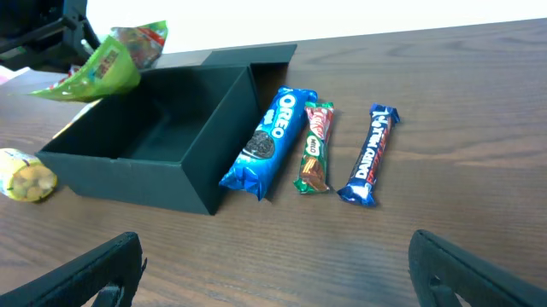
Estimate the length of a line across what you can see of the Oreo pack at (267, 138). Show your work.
True span ≈ 4.2 cm
Endpoints: (254, 131), (288, 149)
Span in the image = √((288 - 254)² + (149 - 131)²) = 38 px
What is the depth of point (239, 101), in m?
0.339
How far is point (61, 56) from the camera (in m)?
0.260
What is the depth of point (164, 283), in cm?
24.8
